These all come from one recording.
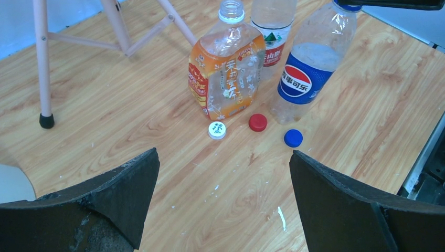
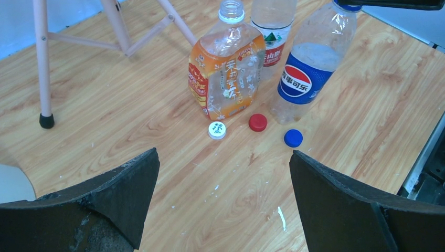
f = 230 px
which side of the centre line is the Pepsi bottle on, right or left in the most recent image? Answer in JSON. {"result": "right"}
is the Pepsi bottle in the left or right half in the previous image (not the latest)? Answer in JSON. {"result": "right"}
